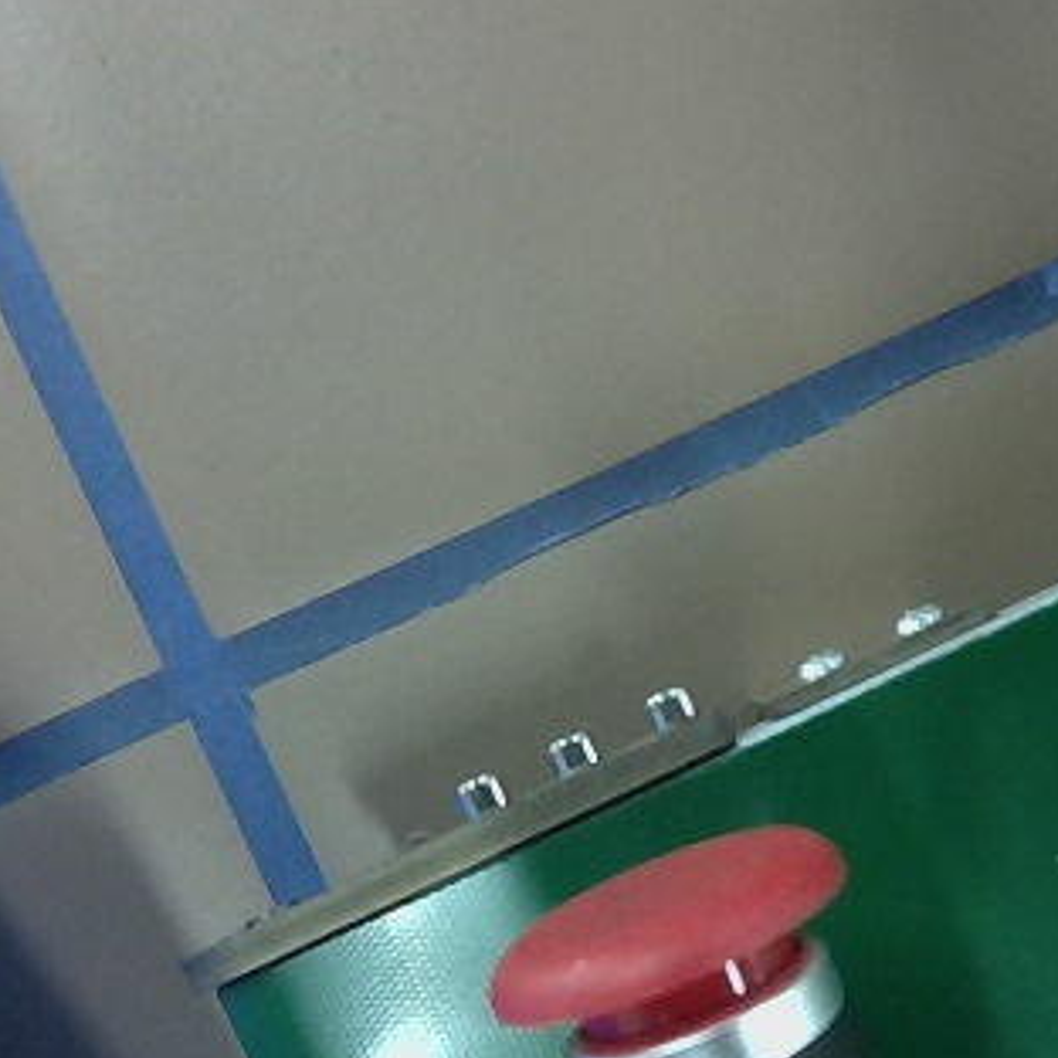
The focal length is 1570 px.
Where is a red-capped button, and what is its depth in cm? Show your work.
Pixel: (666, 951)
Endpoints: (496, 1012), (847, 877)
Size in pixels = sqrt((847 - 496)**2 + (1012 - 877)**2) = 376 px
Physical size ~ 3.8 cm
Distance from the camera = focal length * physical size / size in pixels = 1570 * 3.8 / 376 = 15.9 cm
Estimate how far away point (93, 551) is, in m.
0.275
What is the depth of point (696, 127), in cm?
27.3
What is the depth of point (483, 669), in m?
0.276
